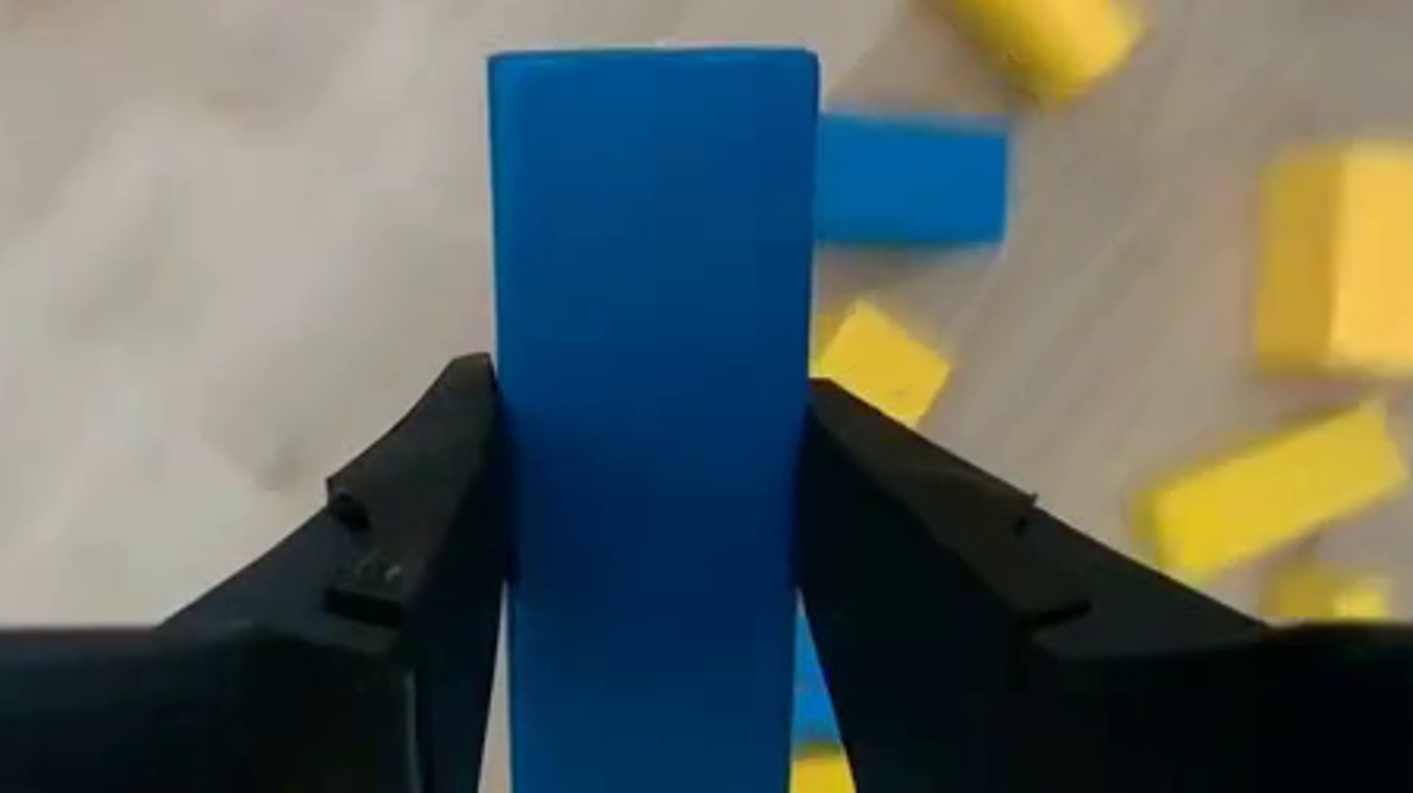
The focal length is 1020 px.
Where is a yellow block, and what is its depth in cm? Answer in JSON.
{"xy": [1033, 1], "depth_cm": 26.8}
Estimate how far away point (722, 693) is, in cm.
9.9
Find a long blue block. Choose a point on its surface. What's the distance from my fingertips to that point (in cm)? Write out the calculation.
Where the fingertips would meet: at (656, 439), depth ≈ 11.0 cm
Long blue block: at (649, 140), depth ≈ 9.0 cm
Forward = object depth - fingertip depth = 9.0 - 11.0 = -2.0 cm
Right of the fingertips ≈ -0.2 cm
Down from the fingertips ≈ -3.0 cm
Total distance = √(forward² + right² + down²) = √((-2.0)² + (-0.2)² + (-3.0)²) = 3.6 cm
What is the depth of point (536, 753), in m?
0.101
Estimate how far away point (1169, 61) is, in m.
0.296
